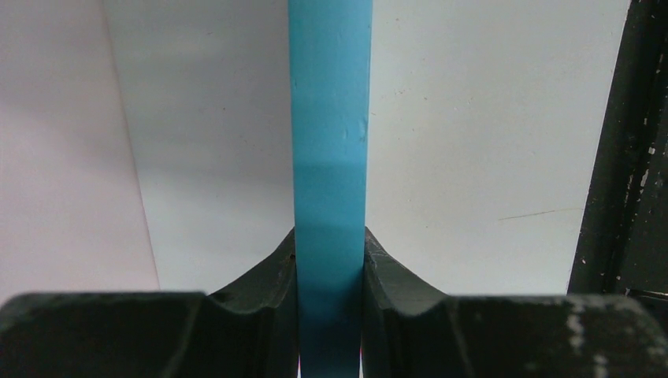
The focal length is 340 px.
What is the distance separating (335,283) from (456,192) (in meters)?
0.302

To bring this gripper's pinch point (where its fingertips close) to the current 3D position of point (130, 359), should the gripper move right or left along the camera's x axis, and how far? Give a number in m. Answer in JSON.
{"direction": "left", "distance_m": 0.017}

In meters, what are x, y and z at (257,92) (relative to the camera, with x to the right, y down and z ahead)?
(-0.106, -0.131, 0.456)

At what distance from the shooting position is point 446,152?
1.201 feet

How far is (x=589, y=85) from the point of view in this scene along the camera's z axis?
295mm

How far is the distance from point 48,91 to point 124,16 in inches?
6.44

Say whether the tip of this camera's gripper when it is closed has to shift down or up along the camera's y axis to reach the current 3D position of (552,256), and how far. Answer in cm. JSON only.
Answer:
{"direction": "down", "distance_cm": 5.0}

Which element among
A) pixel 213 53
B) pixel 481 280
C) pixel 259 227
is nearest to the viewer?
pixel 481 280

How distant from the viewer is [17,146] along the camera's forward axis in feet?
1.606

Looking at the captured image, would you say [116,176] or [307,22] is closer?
[307,22]

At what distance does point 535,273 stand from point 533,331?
390 mm

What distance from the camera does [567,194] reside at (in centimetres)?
32.6

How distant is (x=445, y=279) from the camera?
0.410m

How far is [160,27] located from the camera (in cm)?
50.7

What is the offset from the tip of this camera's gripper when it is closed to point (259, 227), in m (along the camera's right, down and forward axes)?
(-0.119, 0.040, 0.382)

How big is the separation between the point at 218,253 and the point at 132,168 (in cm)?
24.1

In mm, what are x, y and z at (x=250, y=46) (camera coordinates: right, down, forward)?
(-112, -188, 441)

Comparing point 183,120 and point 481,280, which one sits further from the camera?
point 183,120

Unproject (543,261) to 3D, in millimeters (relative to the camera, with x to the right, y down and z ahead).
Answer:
(217, 75, 352)

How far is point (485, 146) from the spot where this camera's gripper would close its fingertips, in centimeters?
25.8

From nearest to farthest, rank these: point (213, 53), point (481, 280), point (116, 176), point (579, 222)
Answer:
point (579, 222), point (481, 280), point (213, 53), point (116, 176)

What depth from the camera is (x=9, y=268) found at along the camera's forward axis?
496 millimetres

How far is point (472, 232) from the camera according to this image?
0.378 metres

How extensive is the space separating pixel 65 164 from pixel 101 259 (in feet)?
0.592

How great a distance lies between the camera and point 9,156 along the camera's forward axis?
48.3 centimetres

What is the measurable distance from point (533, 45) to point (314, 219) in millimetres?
311

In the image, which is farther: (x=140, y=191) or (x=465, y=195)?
(x=140, y=191)
